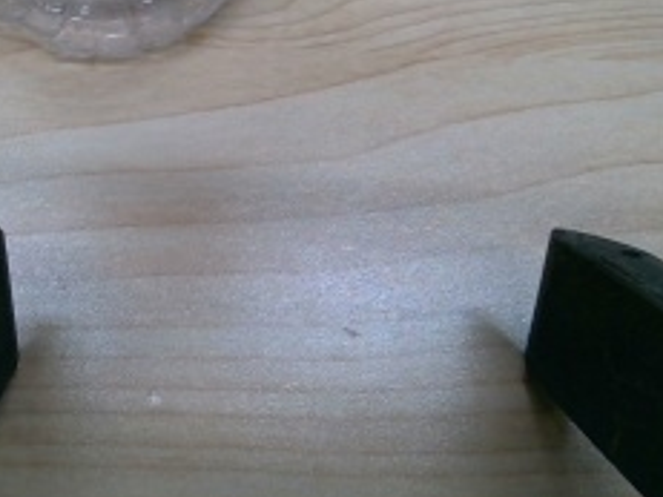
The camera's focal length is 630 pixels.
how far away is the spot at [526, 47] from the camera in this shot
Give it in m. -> About 0.139 meters
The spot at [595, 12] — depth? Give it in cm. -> About 14.7 centimeters
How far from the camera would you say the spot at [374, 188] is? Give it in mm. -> About 118 millimeters
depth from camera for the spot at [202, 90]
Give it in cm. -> About 12.2 centimeters
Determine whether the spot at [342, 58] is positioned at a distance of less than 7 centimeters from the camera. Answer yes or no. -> No
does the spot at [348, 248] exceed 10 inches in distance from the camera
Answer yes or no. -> No
